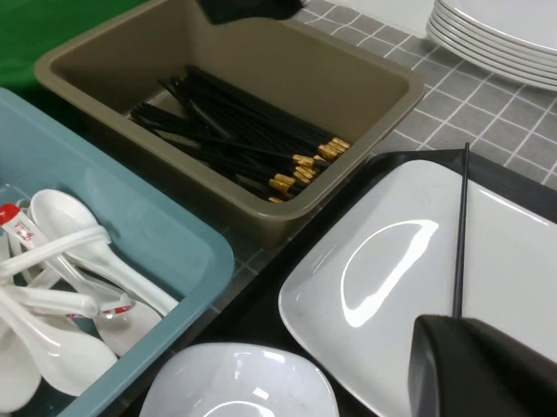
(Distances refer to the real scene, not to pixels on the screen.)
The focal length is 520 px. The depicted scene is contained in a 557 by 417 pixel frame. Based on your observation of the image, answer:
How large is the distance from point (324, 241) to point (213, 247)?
12.4 cm

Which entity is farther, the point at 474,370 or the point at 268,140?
the point at 268,140

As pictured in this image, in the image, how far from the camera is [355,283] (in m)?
0.425

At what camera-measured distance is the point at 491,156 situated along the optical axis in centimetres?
55.4

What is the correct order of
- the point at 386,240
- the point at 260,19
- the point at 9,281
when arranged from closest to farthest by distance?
1. the point at 9,281
2. the point at 386,240
3. the point at 260,19

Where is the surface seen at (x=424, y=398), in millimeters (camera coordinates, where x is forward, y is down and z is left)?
(87, 31, -24)

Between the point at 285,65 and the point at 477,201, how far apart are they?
23.8 cm

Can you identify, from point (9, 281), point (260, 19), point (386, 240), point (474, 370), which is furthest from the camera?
point (260, 19)

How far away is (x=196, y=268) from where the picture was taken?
36.5 cm

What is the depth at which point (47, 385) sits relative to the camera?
0.343m

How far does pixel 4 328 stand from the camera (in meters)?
0.347

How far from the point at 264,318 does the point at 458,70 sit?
1.394 feet

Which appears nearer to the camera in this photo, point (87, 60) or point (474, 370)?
point (474, 370)

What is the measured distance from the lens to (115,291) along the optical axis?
15.71 inches

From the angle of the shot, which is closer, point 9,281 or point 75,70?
point 9,281

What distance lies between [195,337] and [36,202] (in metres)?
0.165

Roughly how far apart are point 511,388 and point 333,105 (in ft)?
1.576

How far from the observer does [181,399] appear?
0.345 m

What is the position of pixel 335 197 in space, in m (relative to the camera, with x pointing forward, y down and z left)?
(0.483, -0.010, -0.052)

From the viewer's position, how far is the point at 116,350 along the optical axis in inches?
14.30

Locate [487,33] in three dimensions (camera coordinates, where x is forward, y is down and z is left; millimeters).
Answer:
(606, -197, -234)

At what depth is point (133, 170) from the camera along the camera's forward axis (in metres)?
0.496

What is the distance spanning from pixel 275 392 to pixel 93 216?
20.1cm
